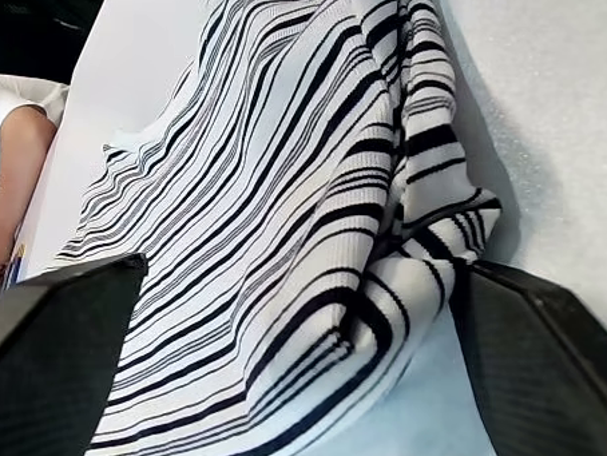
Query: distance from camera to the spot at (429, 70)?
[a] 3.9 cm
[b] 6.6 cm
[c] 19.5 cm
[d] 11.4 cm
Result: [d]
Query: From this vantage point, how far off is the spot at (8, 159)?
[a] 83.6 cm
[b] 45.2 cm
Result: [a]
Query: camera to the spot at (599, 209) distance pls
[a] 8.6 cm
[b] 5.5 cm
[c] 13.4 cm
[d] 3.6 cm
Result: [a]
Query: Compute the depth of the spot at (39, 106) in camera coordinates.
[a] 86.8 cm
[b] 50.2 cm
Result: [a]
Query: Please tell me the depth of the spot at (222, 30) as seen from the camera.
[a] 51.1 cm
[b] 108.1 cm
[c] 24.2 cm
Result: [c]
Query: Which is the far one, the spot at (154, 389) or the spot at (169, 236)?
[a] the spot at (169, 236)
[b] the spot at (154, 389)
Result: [a]
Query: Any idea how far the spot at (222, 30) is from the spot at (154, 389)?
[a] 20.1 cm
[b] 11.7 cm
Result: [a]
